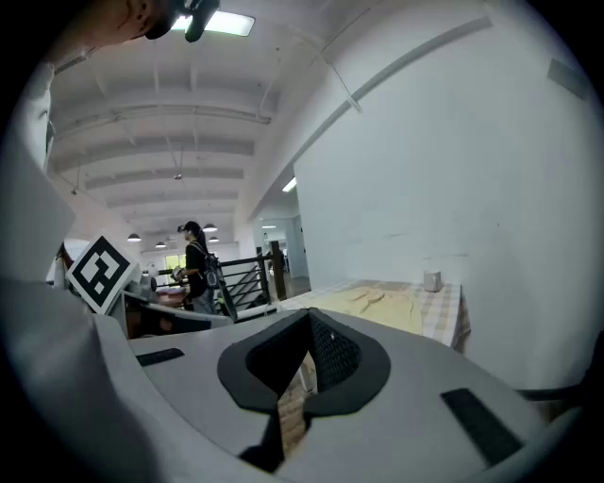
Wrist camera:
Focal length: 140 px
Question: The spot at pixel (396, 166) — depth?
Answer: 70.9cm.

Question: I'm trying to figure out if the spot at pixel (283, 183) or the spot at pixel (436, 196) is closer to the camera. Which?
Answer: The spot at pixel (436, 196).

Question: Tell me the distance between the camera and the spot at pixel (342, 162).
Answer: 105.6cm.

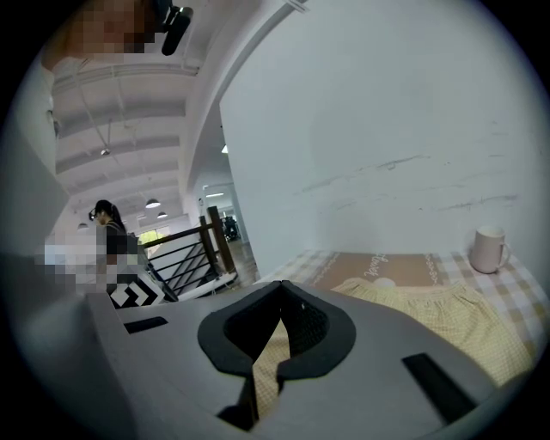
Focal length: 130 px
Question: The spot at pixel (214, 281) — depth?
Answer: 190.2cm.

Question: I'm trying to figure out if the spot at pixel (248, 108) or the spot at pixel (237, 213) is closer to the camera. Which?
Answer: The spot at pixel (248, 108).

Question: Tell me the distance between the camera and the spot at pixel (375, 275).
Answer: 29.2cm.

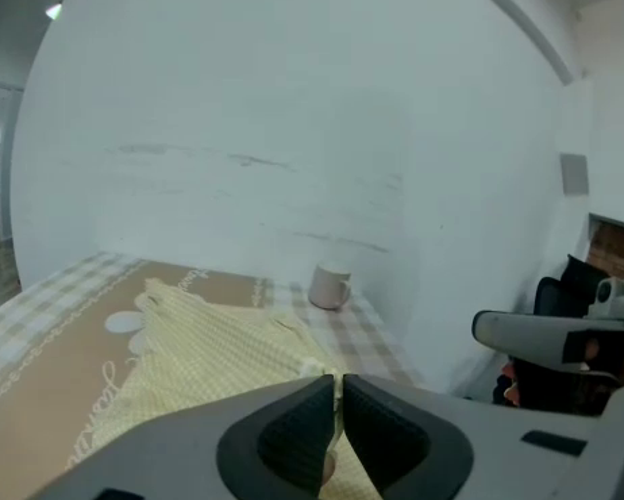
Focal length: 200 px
Question: The spot at pixel (450, 256) — depth?
Answer: 59.8cm.

Question: I'm trying to figure out if the spot at pixel (196, 170) or the spot at pixel (385, 296) is closer to the camera. Which?
Answer: The spot at pixel (196, 170).

Question: Tell me the distance between the camera and the spot at pixel (255, 266).
Answer: 52.7cm.

